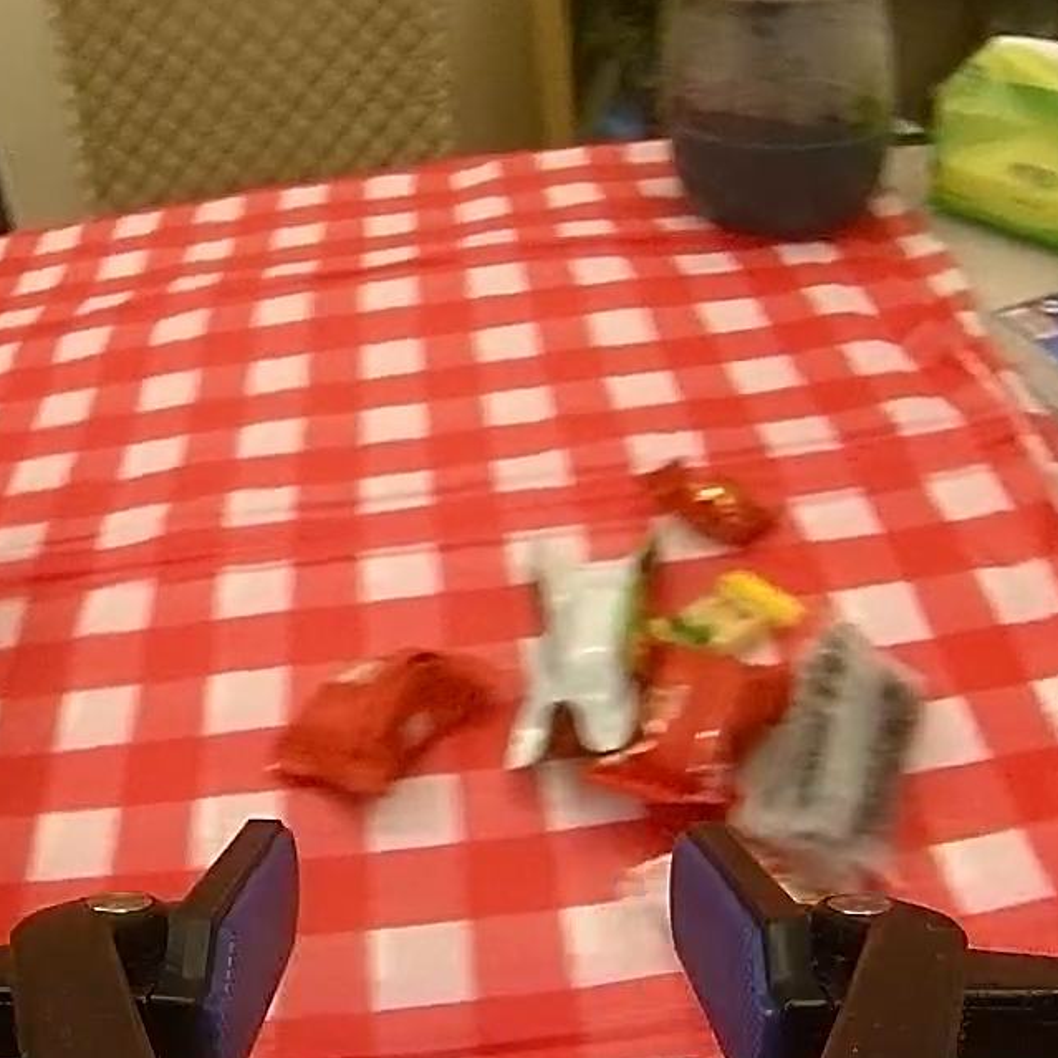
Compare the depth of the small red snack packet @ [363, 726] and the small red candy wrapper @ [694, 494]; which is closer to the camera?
The small red snack packet is nearer.

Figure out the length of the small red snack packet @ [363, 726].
It's 6.3 centimetres long.

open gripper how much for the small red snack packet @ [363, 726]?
3.6 centimetres or so.

